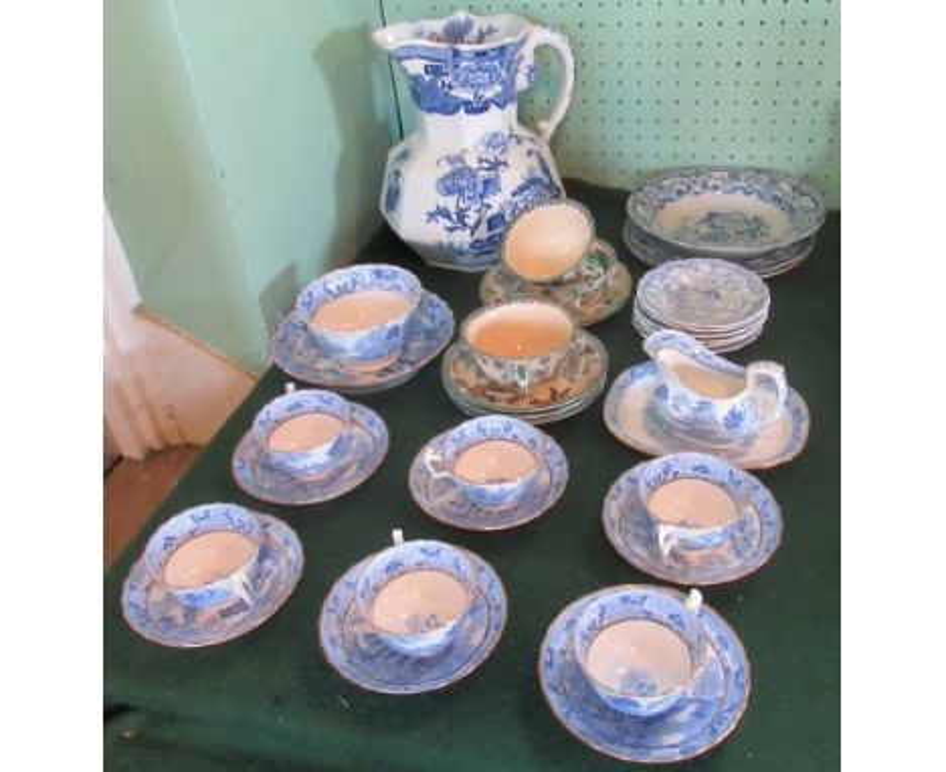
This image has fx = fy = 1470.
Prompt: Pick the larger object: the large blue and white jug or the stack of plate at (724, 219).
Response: The large blue and white jug.

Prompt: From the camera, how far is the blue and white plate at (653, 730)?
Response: Approx. 1.04 meters.

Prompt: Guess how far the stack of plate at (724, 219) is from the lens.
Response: Approx. 1.51 meters.

